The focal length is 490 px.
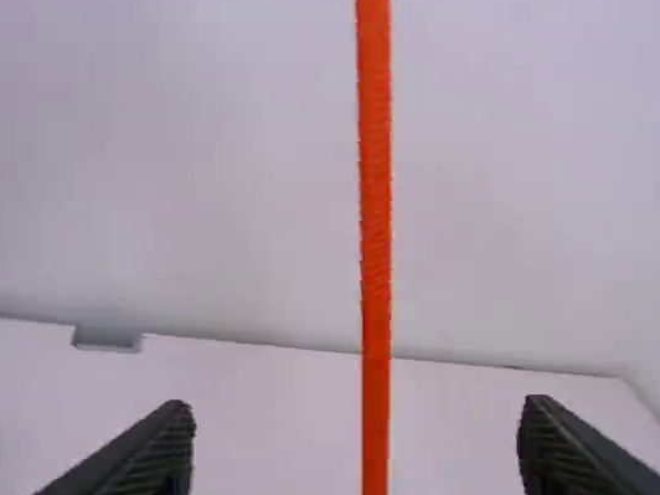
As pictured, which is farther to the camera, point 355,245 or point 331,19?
point 355,245

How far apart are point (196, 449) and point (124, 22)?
369 mm

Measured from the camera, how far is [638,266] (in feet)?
2.215

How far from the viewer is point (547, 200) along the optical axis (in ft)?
1.885

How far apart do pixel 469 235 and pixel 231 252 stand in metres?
0.280

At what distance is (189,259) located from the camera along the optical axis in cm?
52.5

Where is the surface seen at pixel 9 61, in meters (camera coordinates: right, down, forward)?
(-0.252, -0.146, 0.393)

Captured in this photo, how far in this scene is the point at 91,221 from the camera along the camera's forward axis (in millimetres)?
481

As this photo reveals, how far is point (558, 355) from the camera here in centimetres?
75.5

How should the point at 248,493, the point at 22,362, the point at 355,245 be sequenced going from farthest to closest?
the point at 355,245, the point at 22,362, the point at 248,493

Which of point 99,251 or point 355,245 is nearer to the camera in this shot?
point 99,251

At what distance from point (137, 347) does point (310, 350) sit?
20.0cm

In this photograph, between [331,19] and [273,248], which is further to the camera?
[273,248]

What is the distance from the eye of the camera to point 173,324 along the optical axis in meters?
0.568

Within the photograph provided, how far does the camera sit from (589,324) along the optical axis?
2.386ft

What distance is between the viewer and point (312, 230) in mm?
535

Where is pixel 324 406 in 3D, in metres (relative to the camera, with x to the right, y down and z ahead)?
(-0.006, 0.175, 0.539)

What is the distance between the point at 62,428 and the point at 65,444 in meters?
0.016

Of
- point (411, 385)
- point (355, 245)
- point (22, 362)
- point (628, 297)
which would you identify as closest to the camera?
point (22, 362)

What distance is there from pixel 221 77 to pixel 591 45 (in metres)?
0.366

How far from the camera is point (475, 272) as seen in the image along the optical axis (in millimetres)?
616

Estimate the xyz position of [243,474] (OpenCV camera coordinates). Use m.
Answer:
(-0.078, 0.205, 0.443)

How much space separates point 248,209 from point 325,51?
173 millimetres
